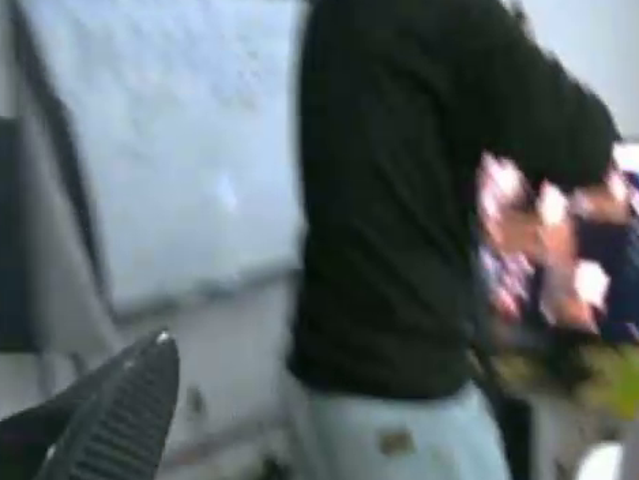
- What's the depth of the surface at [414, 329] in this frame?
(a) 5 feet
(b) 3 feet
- b
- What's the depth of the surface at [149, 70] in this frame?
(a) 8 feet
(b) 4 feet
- a
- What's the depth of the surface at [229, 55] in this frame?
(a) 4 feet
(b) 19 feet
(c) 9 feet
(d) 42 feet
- c
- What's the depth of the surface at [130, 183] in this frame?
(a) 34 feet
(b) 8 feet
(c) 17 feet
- b
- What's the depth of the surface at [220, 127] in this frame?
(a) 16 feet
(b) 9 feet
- b
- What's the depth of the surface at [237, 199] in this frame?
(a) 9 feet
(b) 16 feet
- a
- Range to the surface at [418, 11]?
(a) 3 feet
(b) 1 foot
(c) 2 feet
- a
